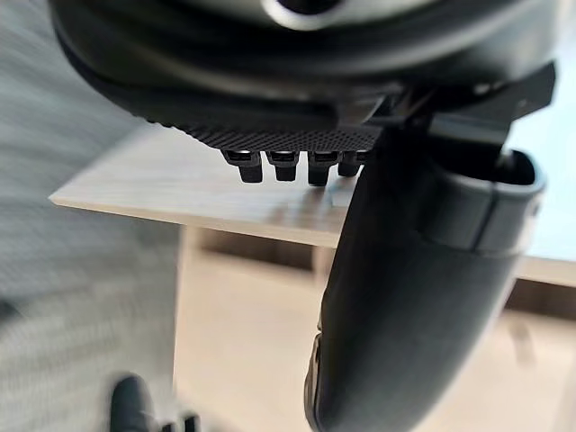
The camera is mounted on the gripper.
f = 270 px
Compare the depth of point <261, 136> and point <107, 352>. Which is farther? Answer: Point <107, 352>.
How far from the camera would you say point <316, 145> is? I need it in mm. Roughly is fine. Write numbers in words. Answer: Seventy-three millimetres.
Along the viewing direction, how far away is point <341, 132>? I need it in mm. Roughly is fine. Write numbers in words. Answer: Sixty-two millimetres.
